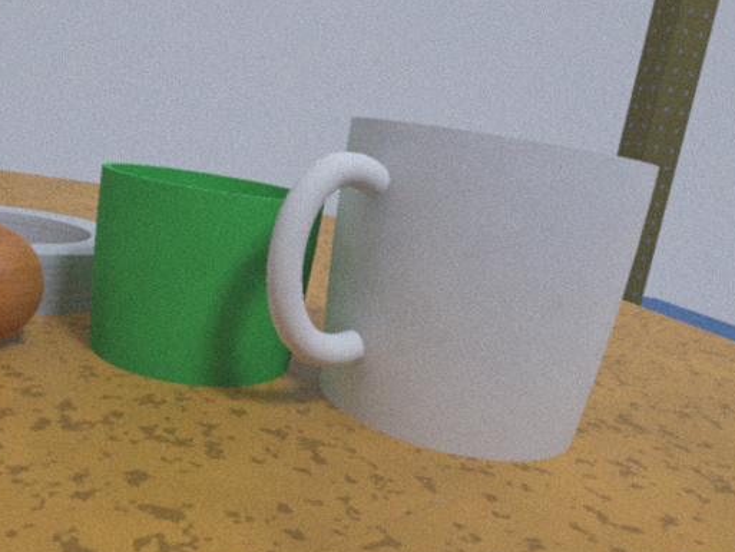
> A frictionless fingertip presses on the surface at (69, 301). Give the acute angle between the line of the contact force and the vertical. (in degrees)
90
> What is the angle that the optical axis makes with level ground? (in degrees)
10
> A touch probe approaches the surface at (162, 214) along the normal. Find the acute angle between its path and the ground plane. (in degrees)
1
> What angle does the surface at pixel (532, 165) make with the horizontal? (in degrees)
89
